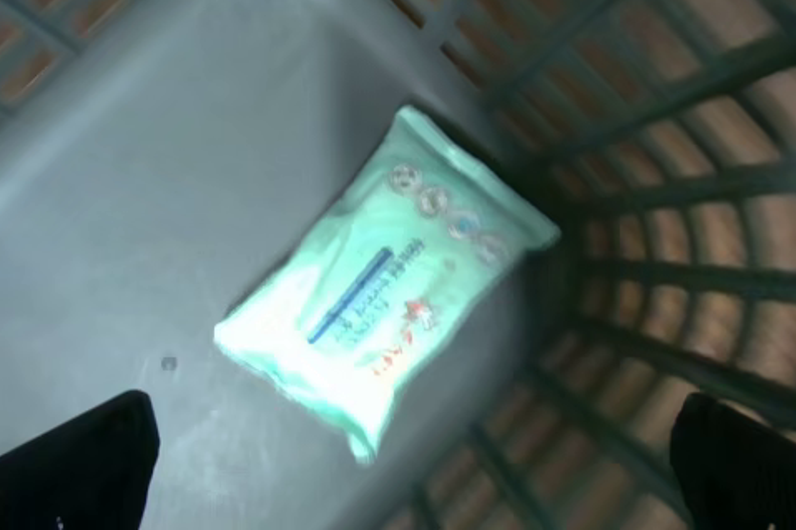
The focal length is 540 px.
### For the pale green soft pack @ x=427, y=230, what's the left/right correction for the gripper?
0.3 in to the right

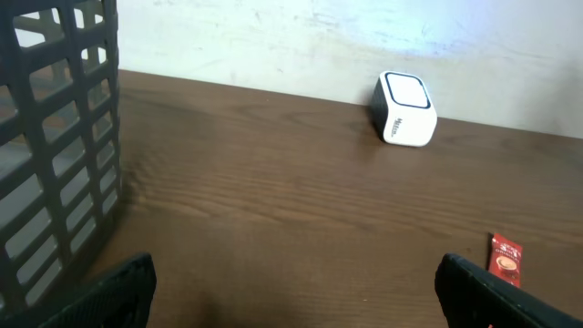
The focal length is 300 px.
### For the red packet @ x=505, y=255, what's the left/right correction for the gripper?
9.4 in to the right

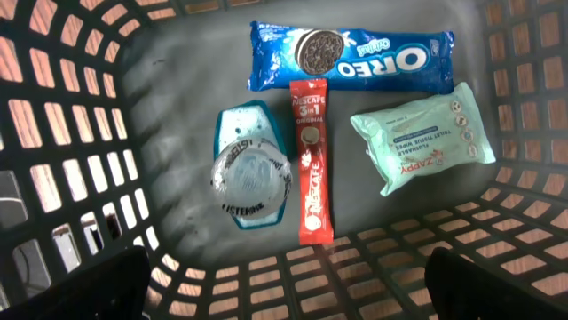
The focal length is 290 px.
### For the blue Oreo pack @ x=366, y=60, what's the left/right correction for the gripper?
2.9 in to the right

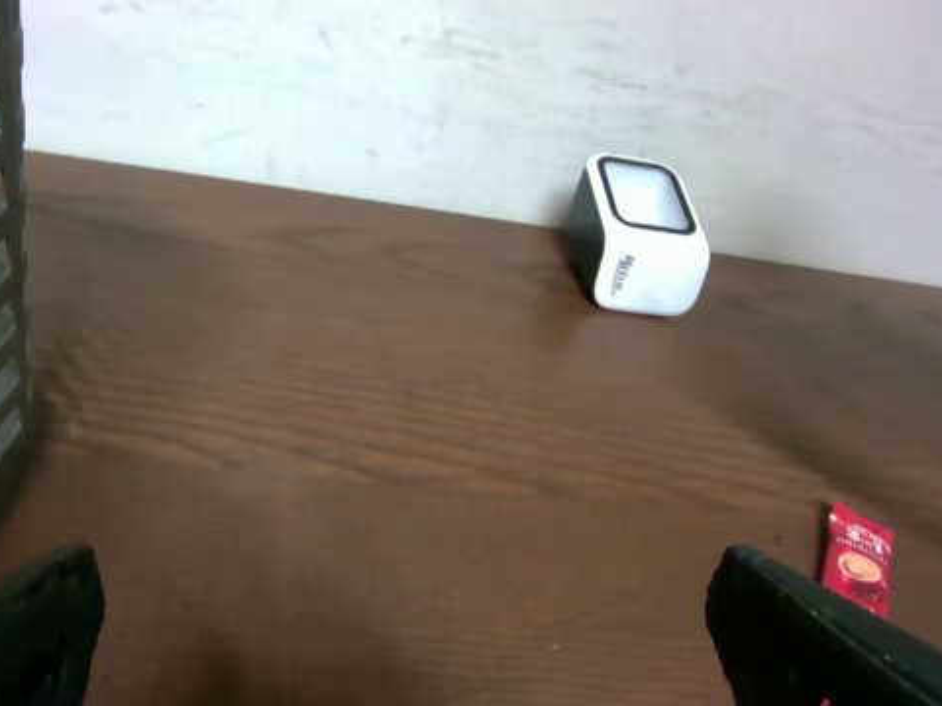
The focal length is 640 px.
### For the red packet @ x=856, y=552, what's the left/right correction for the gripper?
9.4 in to the right

